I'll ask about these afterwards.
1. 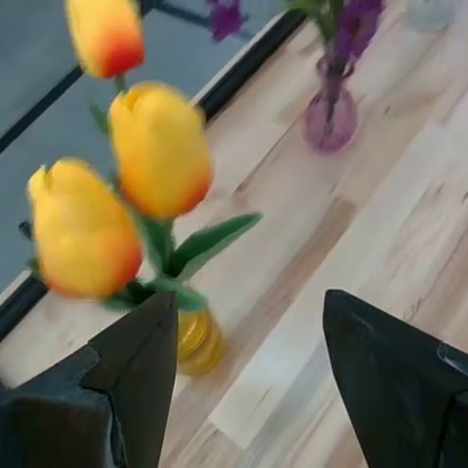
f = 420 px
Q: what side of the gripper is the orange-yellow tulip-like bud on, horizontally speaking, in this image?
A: Left.
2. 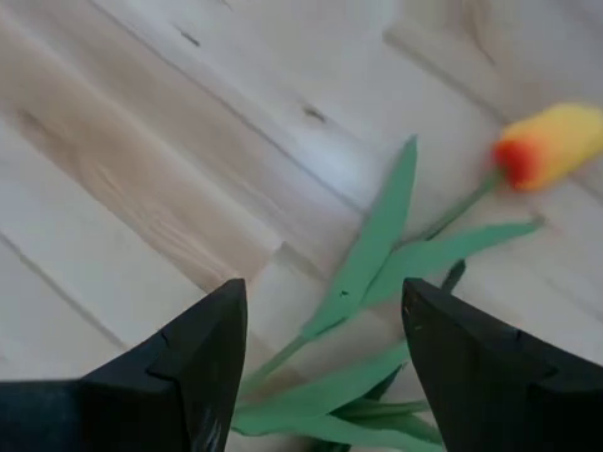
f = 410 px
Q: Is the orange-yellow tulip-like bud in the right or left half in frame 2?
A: Right.
